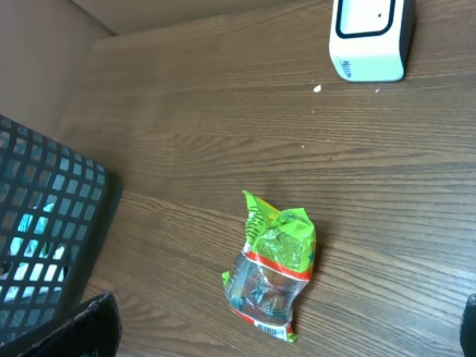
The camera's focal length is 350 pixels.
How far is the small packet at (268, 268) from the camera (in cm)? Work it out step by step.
Physical span ≈ 13.7 cm
Edges: (254, 325), (284, 210)
Span in pixels = √((284 - 254)² + (325 - 210)²) = 119 px
Distance from the camera = focal length · physical span / span in pixels = 350 · 13.7 / 119 = 40.3 cm
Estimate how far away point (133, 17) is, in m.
0.83
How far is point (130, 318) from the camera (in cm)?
55.9
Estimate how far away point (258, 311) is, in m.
0.40
